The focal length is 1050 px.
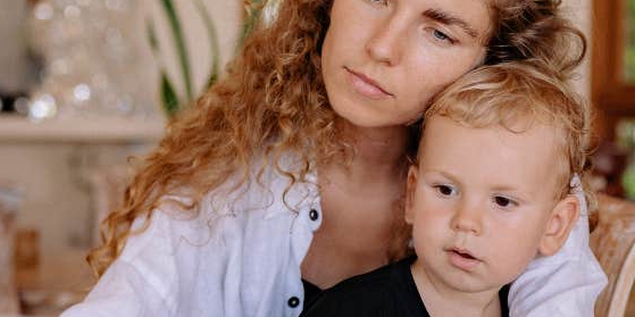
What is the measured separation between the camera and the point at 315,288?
1244mm

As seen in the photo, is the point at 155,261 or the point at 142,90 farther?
the point at 142,90

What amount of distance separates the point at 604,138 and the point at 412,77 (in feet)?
11.1

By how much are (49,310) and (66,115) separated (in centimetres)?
248

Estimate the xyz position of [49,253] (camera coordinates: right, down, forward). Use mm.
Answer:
(-861, 306, 3312)

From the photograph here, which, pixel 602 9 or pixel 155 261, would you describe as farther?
pixel 602 9

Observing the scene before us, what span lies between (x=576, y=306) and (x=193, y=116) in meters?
0.55

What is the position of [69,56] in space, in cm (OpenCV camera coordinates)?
(-123, -51, 516)

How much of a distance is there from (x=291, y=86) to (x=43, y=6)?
4262 millimetres

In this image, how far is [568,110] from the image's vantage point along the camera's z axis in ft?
3.43

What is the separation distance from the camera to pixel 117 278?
1.15 metres

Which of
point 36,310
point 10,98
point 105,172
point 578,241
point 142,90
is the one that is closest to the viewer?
point 578,241

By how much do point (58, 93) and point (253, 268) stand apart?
4099mm

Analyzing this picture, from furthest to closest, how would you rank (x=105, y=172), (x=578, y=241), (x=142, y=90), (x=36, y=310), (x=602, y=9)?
(x=142, y=90)
(x=602, y=9)
(x=105, y=172)
(x=36, y=310)
(x=578, y=241)

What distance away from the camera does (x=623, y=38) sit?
169 inches

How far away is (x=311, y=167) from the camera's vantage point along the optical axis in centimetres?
124

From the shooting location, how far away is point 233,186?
48.3 inches

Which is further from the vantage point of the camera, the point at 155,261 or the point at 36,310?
the point at 36,310

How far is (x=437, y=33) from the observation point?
1.10 m

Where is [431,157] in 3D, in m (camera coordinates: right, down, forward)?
(0.11, 0.00, 1.01)

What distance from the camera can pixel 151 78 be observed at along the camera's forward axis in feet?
17.8

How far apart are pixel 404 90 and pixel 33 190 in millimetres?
4083

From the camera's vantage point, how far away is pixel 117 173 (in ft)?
9.99
